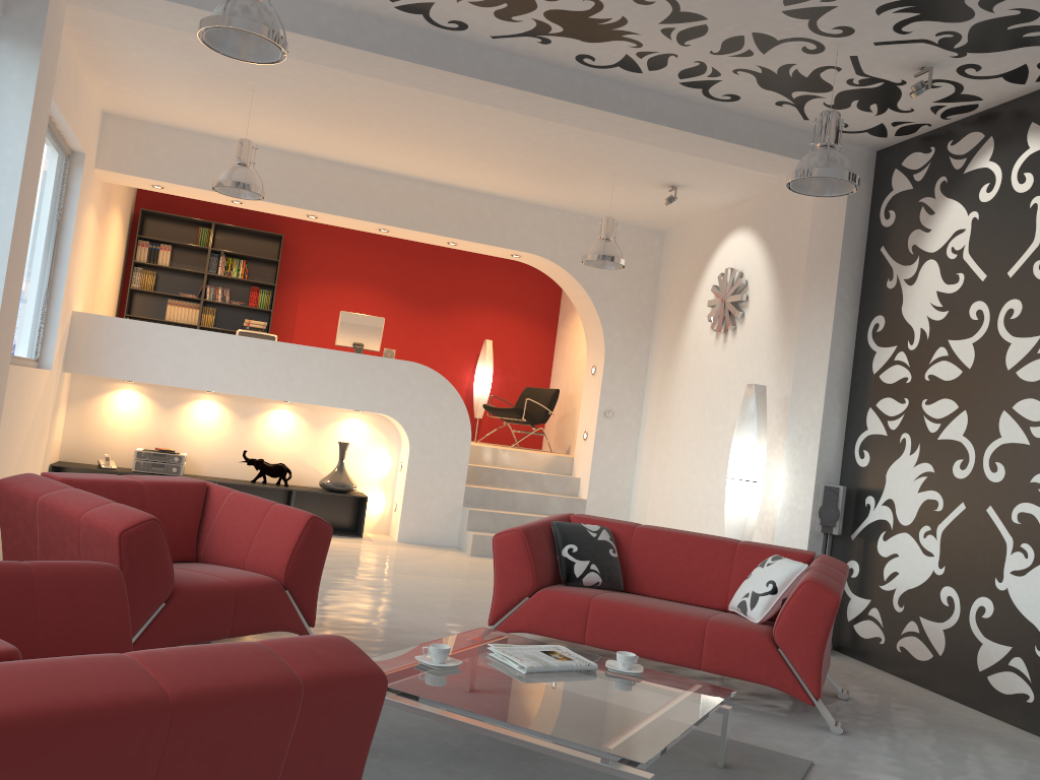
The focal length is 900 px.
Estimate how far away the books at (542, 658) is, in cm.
357.7
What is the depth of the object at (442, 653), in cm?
334.5
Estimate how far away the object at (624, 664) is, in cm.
361.4
